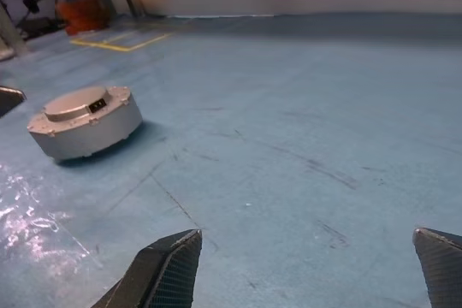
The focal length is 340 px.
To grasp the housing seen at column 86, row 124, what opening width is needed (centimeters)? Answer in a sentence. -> The width across the housing seen at column 86, row 124 works out to 9.2 cm.
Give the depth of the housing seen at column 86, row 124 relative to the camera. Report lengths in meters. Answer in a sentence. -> The range from the camera to the housing seen at column 86, row 124 is 0.280 m.
